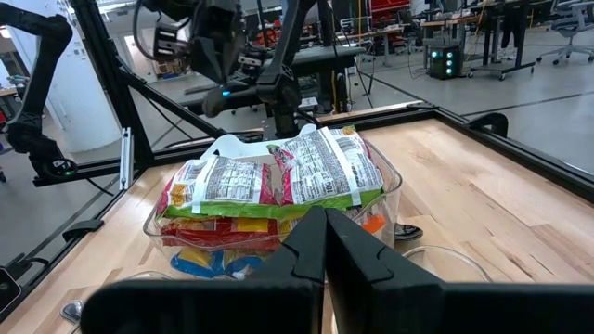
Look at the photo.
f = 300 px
- So how far away from us is point (107, 153) in this picture (m)? Just the number.
= 3.57
- So how far away from us is point (19, 75) in this picture (m)? Just the number.
= 3.49
- So how far away from us is point (277, 149) in this picture (m)? Just the number.
= 0.36
- So how far away from us is point (53, 147) in this picture (m)? Just the number.
= 0.74
